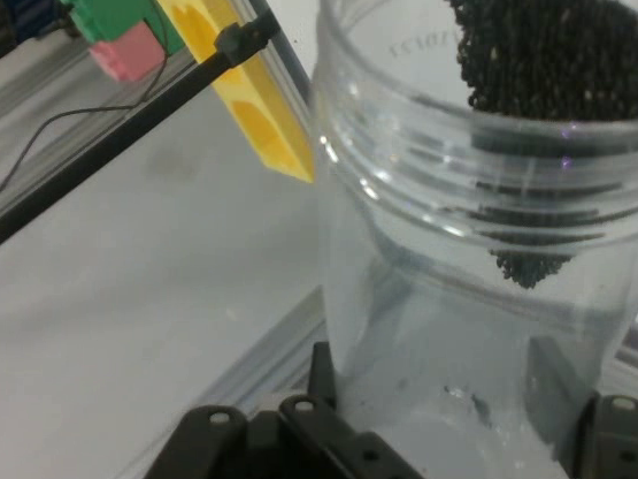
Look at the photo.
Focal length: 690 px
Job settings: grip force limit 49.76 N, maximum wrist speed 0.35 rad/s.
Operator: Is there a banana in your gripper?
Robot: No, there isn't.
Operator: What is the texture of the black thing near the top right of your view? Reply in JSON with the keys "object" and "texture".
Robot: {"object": "black thing near the top right", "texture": "rough and bumpy"}
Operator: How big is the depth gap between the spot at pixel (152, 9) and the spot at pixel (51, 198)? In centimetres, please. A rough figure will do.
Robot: 145 centimetres
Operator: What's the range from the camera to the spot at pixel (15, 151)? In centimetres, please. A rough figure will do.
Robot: 235 centimetres
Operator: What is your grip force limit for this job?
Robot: 49.76 N
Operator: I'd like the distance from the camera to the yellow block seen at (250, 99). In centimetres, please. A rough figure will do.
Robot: 91 centimetres
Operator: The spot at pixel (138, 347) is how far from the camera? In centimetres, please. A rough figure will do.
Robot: 119 centimetres
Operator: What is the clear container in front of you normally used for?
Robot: Storing or holding things
